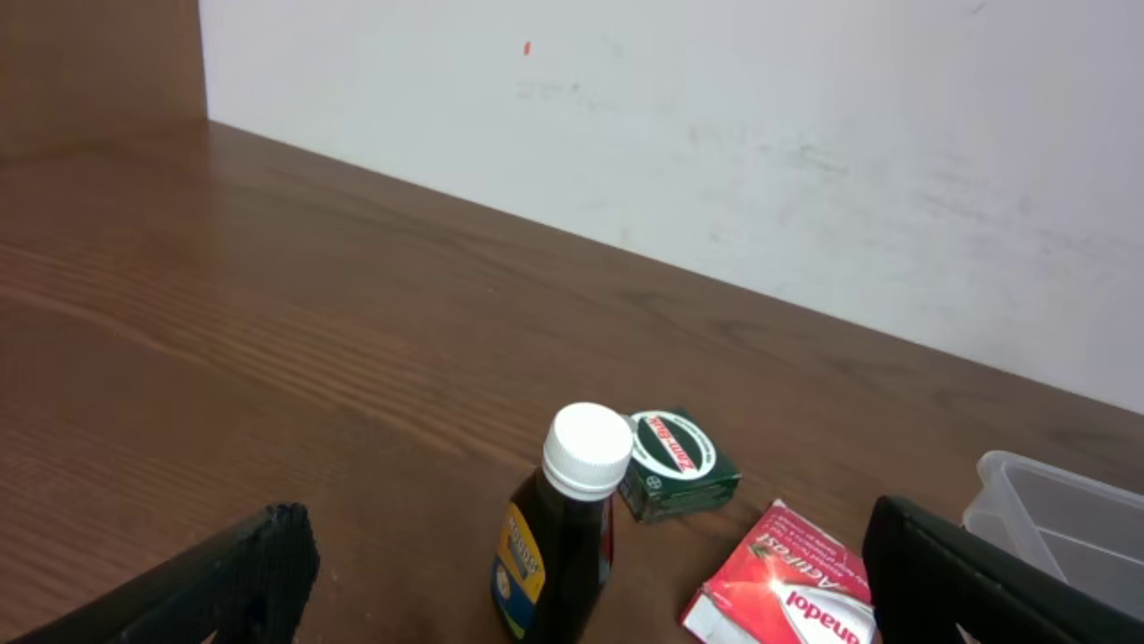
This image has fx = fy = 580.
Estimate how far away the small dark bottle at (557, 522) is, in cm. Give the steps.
Real size ≈ 4.1 cm
Endpoints: (507, 509), (612, 538)
Size in the image = √((612 − 507)² + (538 − 509)²) = 109 px
Distance = focal length × real size / size in the image = 580 × 4.1 / 109 = 21.8 cm
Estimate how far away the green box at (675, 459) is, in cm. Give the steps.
Real size ≈ 6.0 cm
Endpoints: (667, 412), (686, 513)
Size in the image = √((686 − 667)² + (513 − 412)²) = 103 px
Distance = focal length × real size / size in the image = 580 × 6.0 / 103 = 33.8 cm
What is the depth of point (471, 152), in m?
0.61
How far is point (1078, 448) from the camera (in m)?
0.50
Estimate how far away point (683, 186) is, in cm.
57.3
